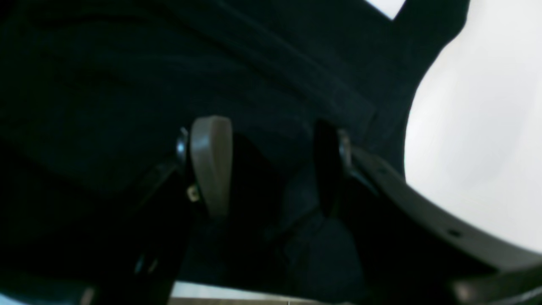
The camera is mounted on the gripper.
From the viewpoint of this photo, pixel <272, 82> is 124mm away.
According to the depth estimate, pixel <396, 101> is 134mm from the camera.
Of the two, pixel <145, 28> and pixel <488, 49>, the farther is pixel <488, 49>.
